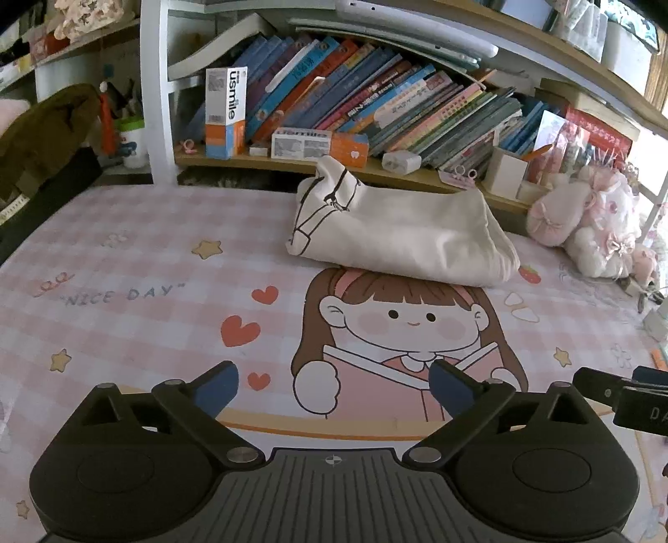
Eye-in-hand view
### I need to know which of the spot at [411, 491] and the spot at [183, 237] is farther from the camera.
spot at [183, 237]

### farther from camera: the spot at [77, 366] than the spot at [537, 323]? (Y/N)
N

### Work out which of the spot at [269, 132] and the spot at [175, 311] is closer to the camera.
spot at [175, 311]

### the depth at the spot at [512, 163]? (in cm) Number only.
40.8

### Measure the spot at [183, 237] to the spot at [512, 163], straight line. (in cm) Number only.
48.9

